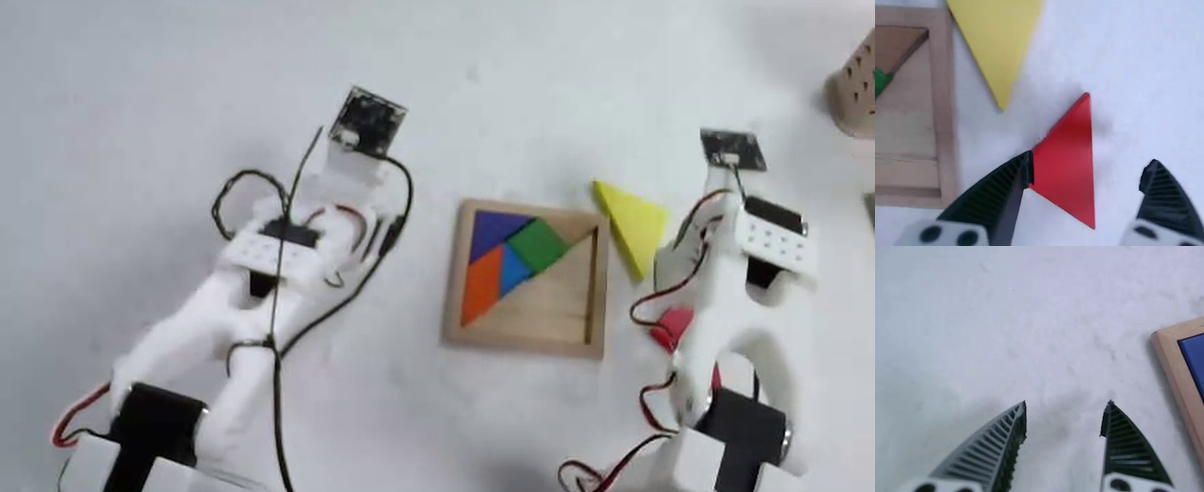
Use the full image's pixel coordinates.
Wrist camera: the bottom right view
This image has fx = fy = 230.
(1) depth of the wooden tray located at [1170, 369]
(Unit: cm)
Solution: Close to 14.3 cm.
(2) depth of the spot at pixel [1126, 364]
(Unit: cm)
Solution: Close to 15.4 cm.
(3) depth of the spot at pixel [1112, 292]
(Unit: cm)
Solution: Close to 16.6 cm.
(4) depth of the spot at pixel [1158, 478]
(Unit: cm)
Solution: Close to 7.6 cm.
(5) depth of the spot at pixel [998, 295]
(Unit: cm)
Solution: Close to 17.8 cm.
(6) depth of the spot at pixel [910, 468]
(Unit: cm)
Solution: Close to 16.1 cm.
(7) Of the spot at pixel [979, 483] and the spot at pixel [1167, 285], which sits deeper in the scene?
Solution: The more distant is the spot at pixel [1167, 285].
